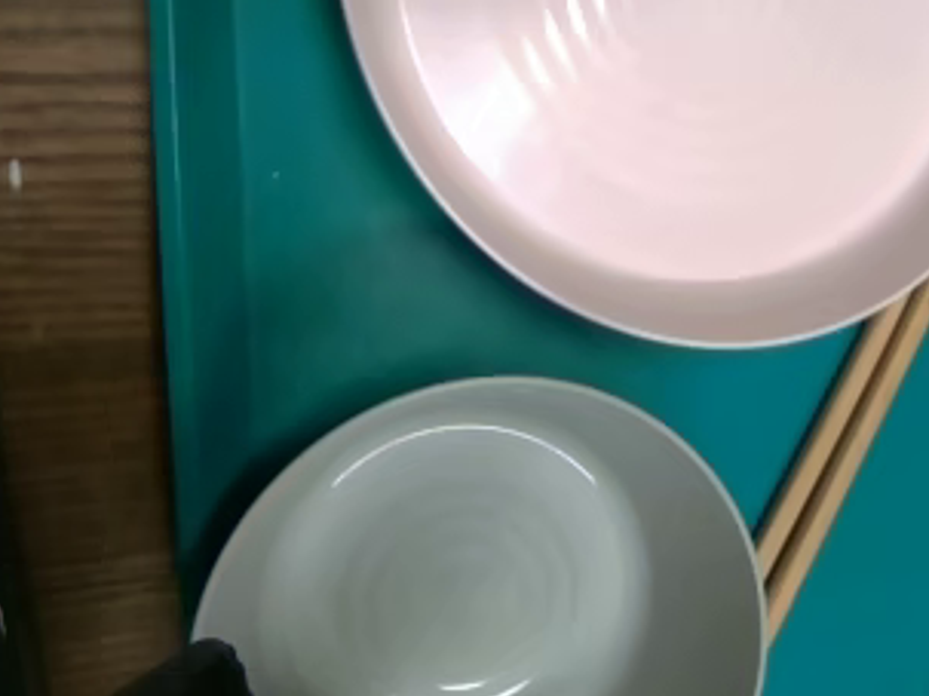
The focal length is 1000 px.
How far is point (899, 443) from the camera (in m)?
0.283
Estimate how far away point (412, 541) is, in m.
0.239
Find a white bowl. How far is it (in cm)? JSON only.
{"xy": [485, 590], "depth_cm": 24.6}
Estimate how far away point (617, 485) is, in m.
0.241
